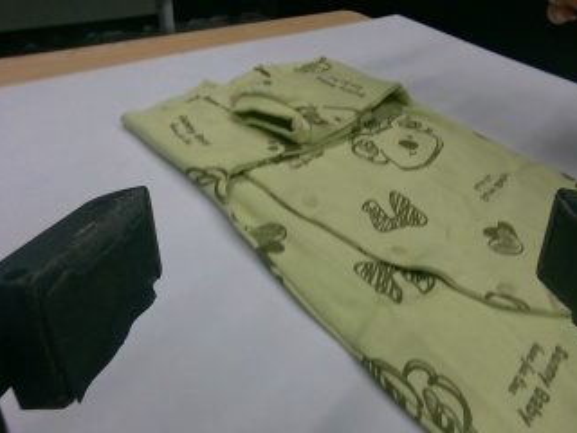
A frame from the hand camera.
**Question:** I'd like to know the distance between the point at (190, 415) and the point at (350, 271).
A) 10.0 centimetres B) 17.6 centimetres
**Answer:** A

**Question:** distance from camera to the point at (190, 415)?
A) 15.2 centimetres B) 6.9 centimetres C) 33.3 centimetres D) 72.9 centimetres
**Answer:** A

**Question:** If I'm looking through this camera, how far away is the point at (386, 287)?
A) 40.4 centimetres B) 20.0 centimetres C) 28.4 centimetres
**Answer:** B

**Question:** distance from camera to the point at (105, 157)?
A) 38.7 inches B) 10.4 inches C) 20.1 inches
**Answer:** B

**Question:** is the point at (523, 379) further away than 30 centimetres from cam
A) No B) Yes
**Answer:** A

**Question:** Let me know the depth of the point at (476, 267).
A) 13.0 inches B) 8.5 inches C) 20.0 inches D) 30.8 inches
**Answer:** B

